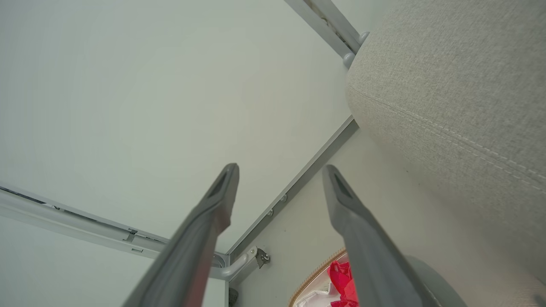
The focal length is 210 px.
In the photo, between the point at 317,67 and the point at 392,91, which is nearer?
the point at 392,91

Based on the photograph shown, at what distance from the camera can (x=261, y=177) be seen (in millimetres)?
844

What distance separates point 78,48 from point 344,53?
731 mm

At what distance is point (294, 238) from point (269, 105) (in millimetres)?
505

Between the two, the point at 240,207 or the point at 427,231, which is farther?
the point at 240,207

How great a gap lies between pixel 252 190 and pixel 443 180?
2.296 feet

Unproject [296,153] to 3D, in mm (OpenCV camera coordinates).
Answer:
(90, -64, 811)

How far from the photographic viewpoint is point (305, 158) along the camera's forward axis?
0.83 m

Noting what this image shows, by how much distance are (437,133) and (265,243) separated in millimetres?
875

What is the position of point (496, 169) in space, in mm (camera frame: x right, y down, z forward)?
(182, 0, 163)

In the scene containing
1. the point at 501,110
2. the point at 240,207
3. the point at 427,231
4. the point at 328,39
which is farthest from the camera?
the point at 240,207

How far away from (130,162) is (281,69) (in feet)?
1.94

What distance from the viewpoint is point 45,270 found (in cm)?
57.7

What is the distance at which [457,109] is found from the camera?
193mm

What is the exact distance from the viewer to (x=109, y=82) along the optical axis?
56.9 cm

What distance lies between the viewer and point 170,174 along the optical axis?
2.521 ft

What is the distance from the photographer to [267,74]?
2.128 ft

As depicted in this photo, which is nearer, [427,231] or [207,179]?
[427,231]

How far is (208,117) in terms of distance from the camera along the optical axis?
68.3cm

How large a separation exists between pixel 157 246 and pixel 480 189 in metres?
1.02

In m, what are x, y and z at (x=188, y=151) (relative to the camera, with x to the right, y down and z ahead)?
(-0.295, -0.064, 0.733)

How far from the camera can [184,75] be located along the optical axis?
604 mm

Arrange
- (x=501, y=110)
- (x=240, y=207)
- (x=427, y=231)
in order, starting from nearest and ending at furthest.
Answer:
1. (x=501, y=110)
2. (x=427, y=231)
3. (x=240, y=207)
